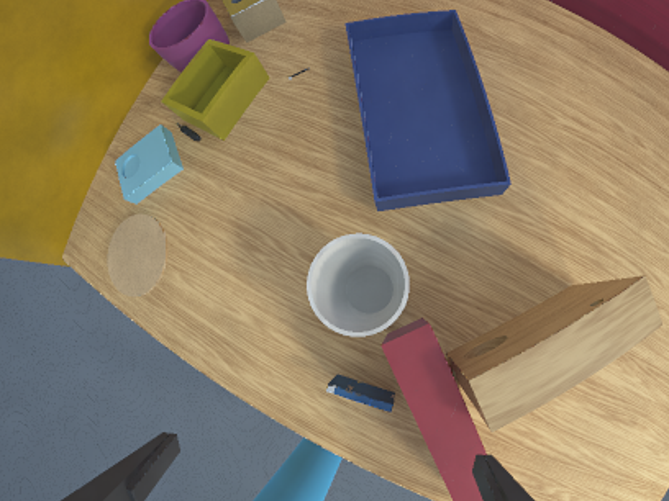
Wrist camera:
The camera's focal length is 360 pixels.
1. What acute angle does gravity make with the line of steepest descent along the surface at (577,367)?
90 degrees.
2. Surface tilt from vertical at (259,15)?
0 degrees.
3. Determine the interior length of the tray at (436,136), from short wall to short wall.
20.4 centimeters.
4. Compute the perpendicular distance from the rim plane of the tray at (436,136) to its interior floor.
3.1 centimeters.
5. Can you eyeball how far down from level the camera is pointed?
76 degrees.
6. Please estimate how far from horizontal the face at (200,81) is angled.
89 degrees.
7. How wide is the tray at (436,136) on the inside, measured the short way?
11.5 centimeters.
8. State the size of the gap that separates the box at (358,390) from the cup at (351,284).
5.4 centimeters.
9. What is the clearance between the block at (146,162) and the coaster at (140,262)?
1.4 centimeters.
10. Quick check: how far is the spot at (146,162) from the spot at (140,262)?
11.4 centimeters.
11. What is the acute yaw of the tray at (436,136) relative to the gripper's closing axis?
80 degrees.
